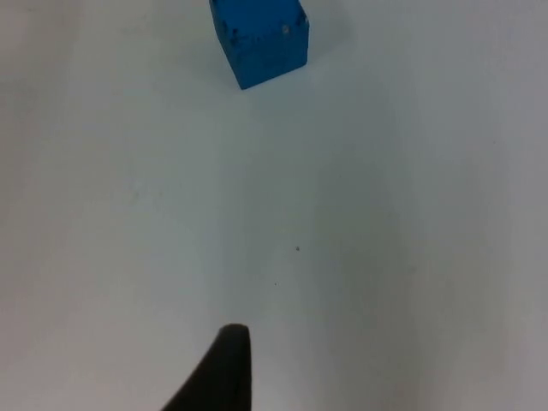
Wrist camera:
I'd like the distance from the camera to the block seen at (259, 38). about 31.8 centimetres
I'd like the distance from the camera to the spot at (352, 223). about 33.8 centimetres
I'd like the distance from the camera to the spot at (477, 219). about 33.6 centimetres
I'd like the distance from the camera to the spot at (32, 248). about 33.8 centimetres
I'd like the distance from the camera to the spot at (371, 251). about 33.3 centimetres
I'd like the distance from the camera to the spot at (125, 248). about 33.7 centimetres
